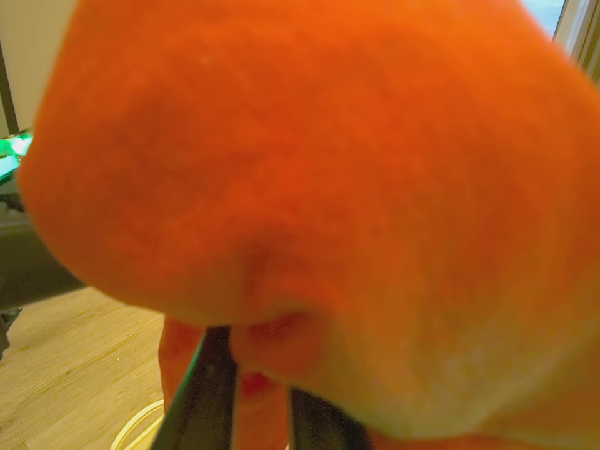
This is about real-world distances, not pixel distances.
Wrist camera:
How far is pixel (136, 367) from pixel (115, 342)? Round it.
roughly 4 in
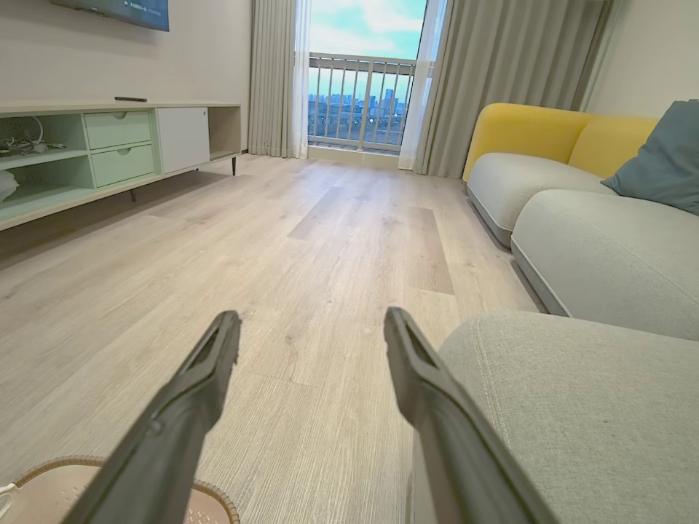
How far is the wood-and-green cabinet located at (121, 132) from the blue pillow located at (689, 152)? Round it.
roughly 86 in
